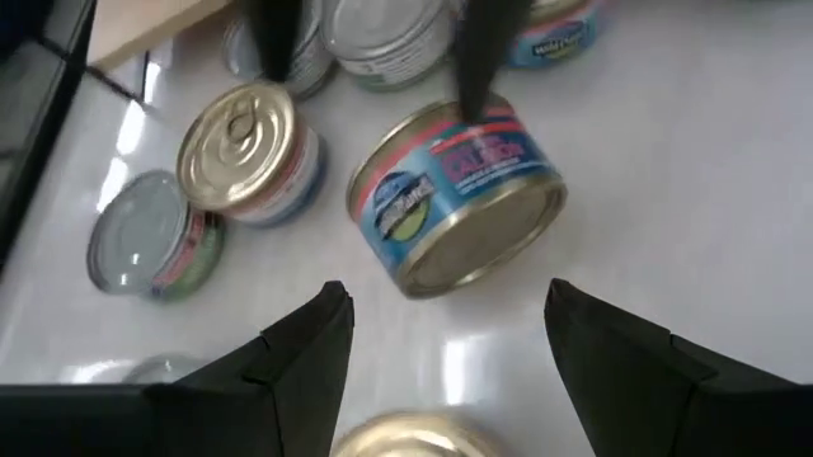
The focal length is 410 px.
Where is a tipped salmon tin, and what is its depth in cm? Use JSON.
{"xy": [455, 197], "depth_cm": 14.0}
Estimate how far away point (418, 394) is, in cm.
20.7
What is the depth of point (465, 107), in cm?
10.7
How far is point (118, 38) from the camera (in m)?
0.338
